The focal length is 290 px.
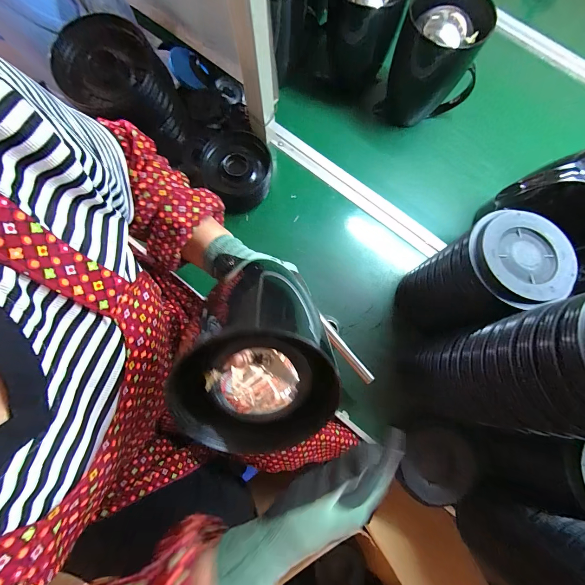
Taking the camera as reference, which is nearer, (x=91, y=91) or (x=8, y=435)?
(x=8, y=435)

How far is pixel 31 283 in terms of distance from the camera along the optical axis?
0.658 ft

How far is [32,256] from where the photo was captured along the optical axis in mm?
196

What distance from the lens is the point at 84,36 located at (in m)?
0.41

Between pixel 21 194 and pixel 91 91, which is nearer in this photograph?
pixel 21 194

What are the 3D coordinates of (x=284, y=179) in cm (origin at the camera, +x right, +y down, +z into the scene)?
(-1.5, -22.4, 58.4)

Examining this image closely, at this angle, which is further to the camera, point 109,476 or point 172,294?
point 172,294

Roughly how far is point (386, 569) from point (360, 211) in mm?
909

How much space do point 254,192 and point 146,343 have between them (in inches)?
13.59

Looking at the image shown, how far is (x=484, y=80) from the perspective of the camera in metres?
0.60

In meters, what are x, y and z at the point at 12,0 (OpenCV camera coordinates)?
(-0.411, -0.429, 0.432)

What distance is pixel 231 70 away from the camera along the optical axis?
1.775 feet

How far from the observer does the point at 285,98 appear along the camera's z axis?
61.2 cm

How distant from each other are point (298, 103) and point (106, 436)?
2.167 feet

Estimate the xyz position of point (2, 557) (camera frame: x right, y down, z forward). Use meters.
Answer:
(-0.187, 0.171, 0.189)

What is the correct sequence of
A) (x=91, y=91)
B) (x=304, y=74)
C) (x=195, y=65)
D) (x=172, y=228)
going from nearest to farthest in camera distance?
(x=172, y=228)
(x=91, y=91)
(x=195, y=65)
(x=304, y=74)

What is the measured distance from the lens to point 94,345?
24.7 cm

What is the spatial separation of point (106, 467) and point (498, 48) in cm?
94.1

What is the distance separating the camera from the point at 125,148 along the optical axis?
356mm

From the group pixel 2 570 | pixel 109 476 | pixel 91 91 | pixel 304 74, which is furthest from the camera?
pixel 304 74

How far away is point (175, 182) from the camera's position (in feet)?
1.29

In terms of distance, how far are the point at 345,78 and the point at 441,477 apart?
0.80 m

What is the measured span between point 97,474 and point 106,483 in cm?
3.2
